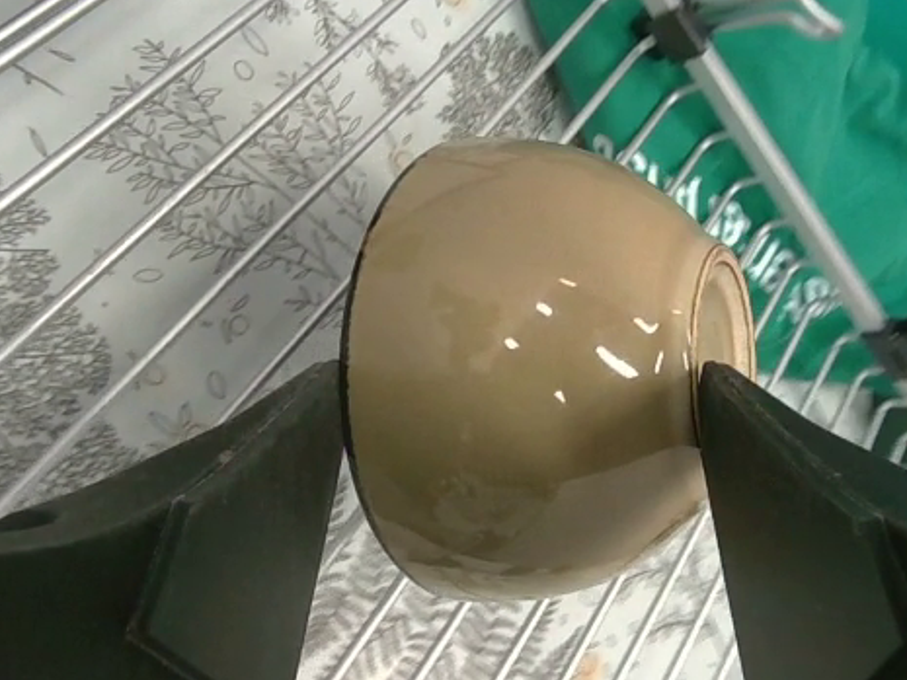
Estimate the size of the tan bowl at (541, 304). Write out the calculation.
True size ~ 9.4 cm
Edge pixels: (548, 145), (548, 595)
Size in pixels = 595 - 145 = 450 px
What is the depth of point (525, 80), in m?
0.309
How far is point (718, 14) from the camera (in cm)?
26.6
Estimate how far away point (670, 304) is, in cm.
14.7
